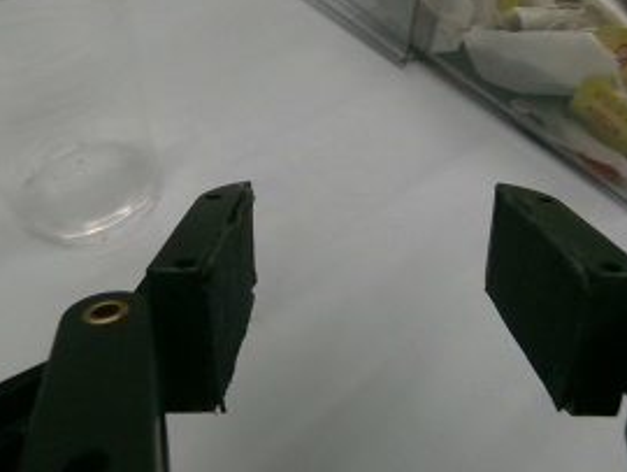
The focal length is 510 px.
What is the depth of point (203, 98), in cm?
21.8
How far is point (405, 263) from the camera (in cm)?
17.3
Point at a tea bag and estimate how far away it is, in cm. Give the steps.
Position in the image: (537, 61)
Edges: (540, 94), (541, 31)
Size in pixels = sqrt((541 - 540)^2 + (94 - 31)^2) = 63 px
Real size: about 2.3 cm
Depth = focal length * real size / size in pixels = 510 * 2.3 / 63 = 18.6 cm
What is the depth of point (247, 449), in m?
0.14
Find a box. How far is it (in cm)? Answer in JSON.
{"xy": [618, 24], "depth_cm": 16.7}
